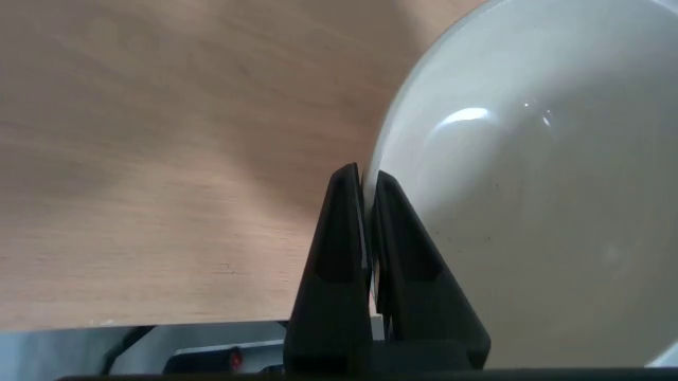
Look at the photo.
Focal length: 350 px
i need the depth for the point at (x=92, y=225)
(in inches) The point at (x=92, y=225) sits about 4.5 in away.
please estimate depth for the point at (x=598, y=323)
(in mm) About 139 mm.
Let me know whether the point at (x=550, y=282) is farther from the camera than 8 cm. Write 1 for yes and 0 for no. 1
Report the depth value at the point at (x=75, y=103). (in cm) It's about 11.3 cm away.
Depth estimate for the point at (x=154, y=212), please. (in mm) Maybe 123 mm.
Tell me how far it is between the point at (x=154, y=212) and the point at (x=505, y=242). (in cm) 14.9 cm or so.
